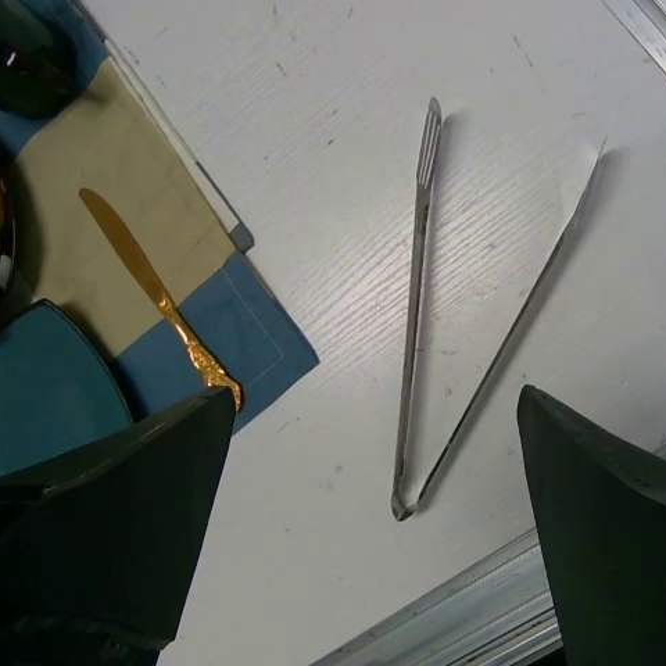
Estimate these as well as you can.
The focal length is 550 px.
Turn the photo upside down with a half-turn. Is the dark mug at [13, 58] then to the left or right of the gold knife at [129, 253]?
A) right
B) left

A

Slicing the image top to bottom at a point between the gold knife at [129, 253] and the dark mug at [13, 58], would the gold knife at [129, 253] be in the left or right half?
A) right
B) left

A

